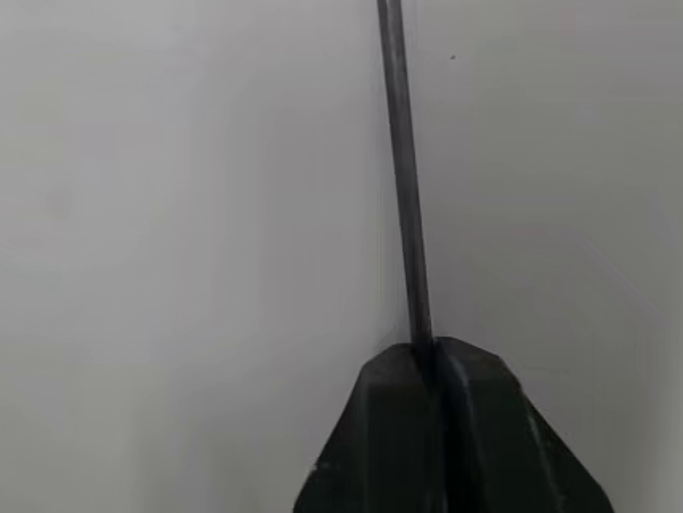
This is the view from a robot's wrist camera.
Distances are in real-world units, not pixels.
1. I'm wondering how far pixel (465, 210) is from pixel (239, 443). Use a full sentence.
Pixel (239, 443) and pixel (465, 210) sit about 0.050 m from each other.
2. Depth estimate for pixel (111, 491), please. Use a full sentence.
The estimated depth of pixel (111, 491) from the camera is 0.099 m.
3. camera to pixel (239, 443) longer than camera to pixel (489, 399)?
yes
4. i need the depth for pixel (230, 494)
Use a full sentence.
The distance from the camera to pixel (230, 494) comes out to 0.099 m.
